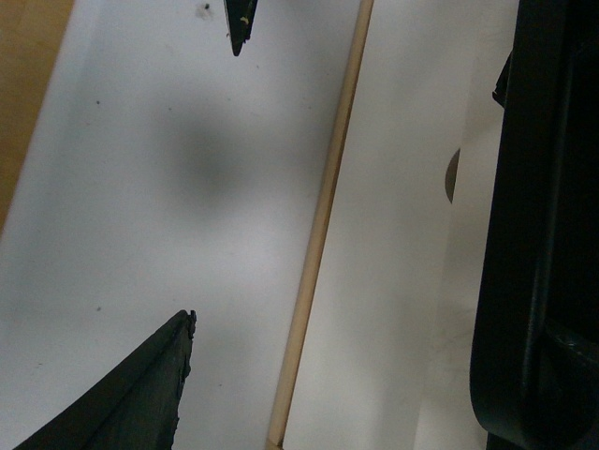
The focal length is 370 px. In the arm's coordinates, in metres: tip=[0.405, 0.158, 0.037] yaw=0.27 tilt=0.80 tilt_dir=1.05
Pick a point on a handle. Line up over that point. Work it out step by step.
Handle: pixel (319, 225)
Spot straight below the gripper: (170, 267)
Gap right in the image ≈ 0.101 m
Gap up in the image ≈ 0.026 m
Image right, in the arm's axes = (cos(yaw), sin(yaw)) = (cos(0.27), sin(0.27)) = (0.964, 0.267)
Image up, in the arm's axes = (-sin(yaw), cos(yaw)) = (-0.267, 0.964)
Move = gap right × image right + gap up × image up = 0.101 × (0.964, 0.267) + 0.026 × (-0.267, 0.964) = (0.090, 0.052) m
New position = tip + move = (0.405, 0.158) + (0.090, 0.052) = (0.495, 0.210) m
Length of the move = √(0.090² + 0.052²) = 0.104 m
Lined up before moving (within 0.02 m)? 0.104 ≥ 0.02, so no
